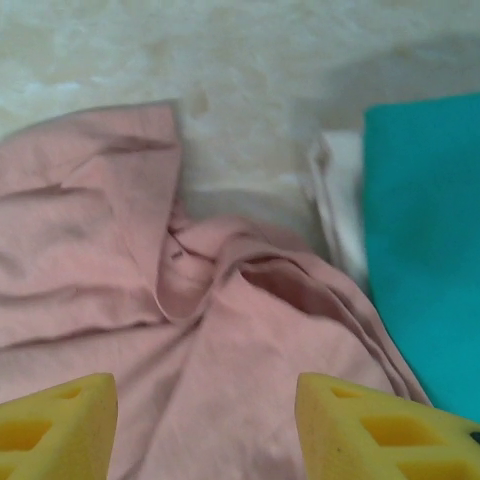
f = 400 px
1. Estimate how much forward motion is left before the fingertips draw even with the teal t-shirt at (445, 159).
9.9 cm
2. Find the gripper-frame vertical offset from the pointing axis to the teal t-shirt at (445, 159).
up 3.2 cm
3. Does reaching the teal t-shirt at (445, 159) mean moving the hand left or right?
right
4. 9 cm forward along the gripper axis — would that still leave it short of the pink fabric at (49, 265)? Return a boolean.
true
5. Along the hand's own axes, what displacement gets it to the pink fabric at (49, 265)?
left 8.9 cm, then down 3.7 cm, then forward 13.1 cm
